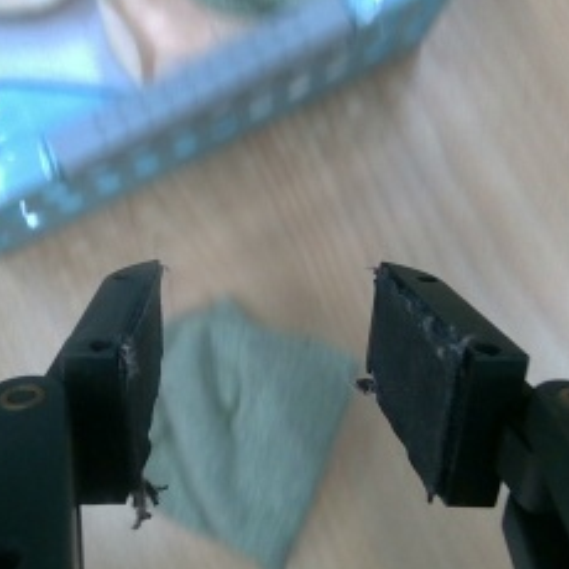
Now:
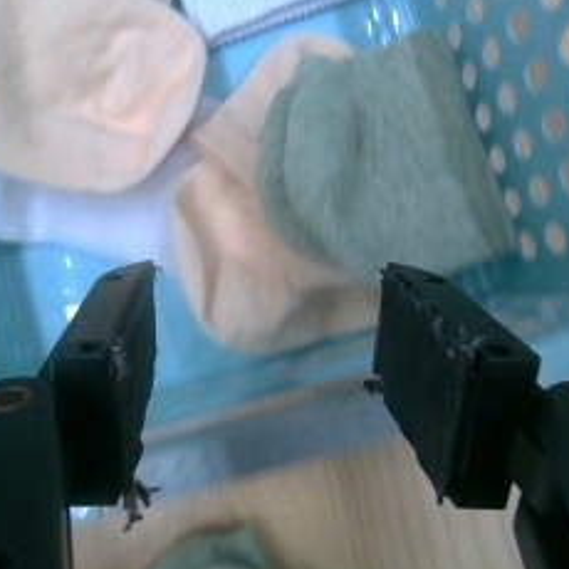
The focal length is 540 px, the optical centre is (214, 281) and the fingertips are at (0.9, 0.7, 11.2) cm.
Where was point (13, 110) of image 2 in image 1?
out of view
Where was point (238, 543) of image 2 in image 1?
[220, 311]
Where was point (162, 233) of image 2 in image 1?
[100, 49]
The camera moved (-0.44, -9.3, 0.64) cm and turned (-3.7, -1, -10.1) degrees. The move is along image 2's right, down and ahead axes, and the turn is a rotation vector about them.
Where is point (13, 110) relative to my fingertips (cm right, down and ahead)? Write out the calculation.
Match in image 1: out of view, so can't triangulate
Depth by eye: about 18.8 cm
Right of the camera = (x - centre x) * depth / focal length = (13 - 214) * 18.8 / 540 = -7.0 cm
Down from the camera = (y - centre y) * depth / focal length = (110 - 281) * 18.8 / 540 = -6.0 cm
From the fingertips = (right, down, depth) - fingertips = (-7.0, -6.0, 18.8) - (0.9, 0.7, 11.2) = (-7.9, -6.7, 7.6) cm
Would the fingertips close on that exact spot? no
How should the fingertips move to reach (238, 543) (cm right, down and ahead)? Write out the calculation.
Match in image 1: (220, 311)
Lens distortion: small
Corrected for the turn = (220, 311) rotated by (3.7, 1, 10.1) degrees = (227, 278)
Disparity in y = 278 - 543 = -265 px
Pixels from centre = 278 - 281 = -3 px
Depth = (focal length * move down - pixels from centre * move ahead) / disparity = (540 * (-9.3) - (-3) * 0.64) / (-265) = (-5022 - (-1.92)) / (-265) = -5020.08 / (-265) = 18.9 cm
Right of the camera = (x - centre x) * depth / focal length = (238 - 214) * 18.9 / 540 = 0.8 cm
Down from the camera = (y - centre y) * depth / focal length = (543 - 281) * 18.9 / 540 = 9.2 cm
From the fingertips = (right, down, depth) - fingertips = (0.8, 9.2, 18.9) - (0.9, 0.7, 11.2) = (-0.1, 8.5, 7.7) cm
Would the fingertips close on that exact spot? no
